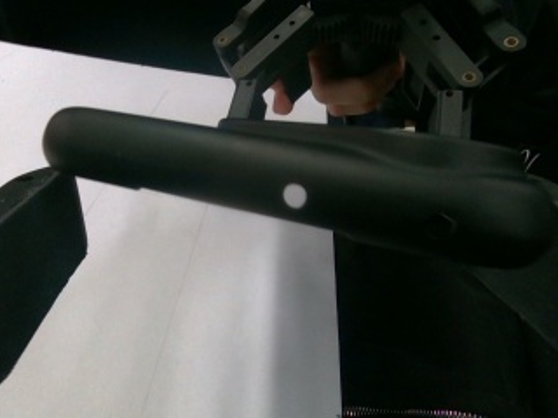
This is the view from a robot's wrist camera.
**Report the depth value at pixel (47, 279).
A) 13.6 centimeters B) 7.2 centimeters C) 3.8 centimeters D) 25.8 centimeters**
B) 7.2 centimeters

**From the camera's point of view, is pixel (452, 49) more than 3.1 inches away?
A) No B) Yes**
B) Yes

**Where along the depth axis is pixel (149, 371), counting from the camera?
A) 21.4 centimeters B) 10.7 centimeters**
A) 21.4 centimeters

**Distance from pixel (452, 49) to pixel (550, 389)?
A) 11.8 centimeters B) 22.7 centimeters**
B) 22.7 centimeters

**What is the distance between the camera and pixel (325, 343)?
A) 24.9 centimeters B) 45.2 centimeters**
A) 24.9 centimeters

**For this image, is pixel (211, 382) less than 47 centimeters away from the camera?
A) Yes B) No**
A) Yes

